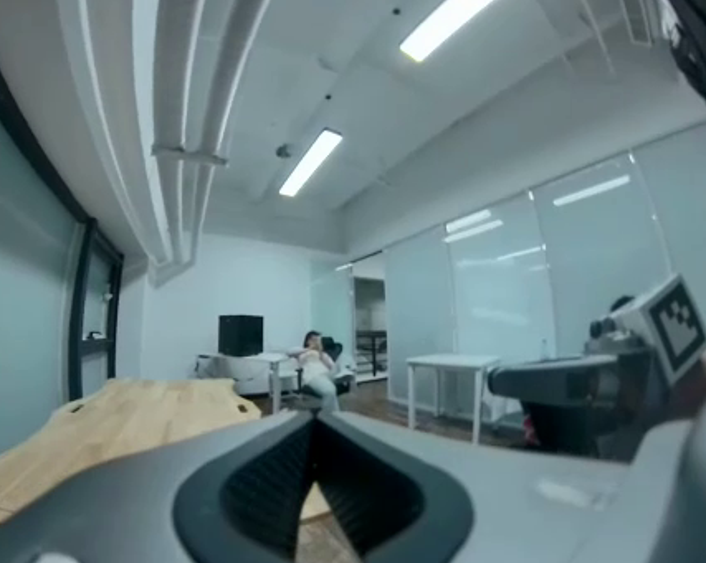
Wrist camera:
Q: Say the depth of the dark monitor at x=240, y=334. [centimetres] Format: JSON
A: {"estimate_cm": 264.1}
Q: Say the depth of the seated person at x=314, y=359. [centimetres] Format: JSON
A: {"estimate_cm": 291.8}
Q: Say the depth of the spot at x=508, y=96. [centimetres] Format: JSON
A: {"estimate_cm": 248.4}
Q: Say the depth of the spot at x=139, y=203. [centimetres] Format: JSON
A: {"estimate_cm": 145.1}
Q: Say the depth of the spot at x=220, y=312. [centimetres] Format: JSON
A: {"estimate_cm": 336.7}
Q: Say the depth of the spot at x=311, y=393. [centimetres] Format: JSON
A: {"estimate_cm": 253.8}
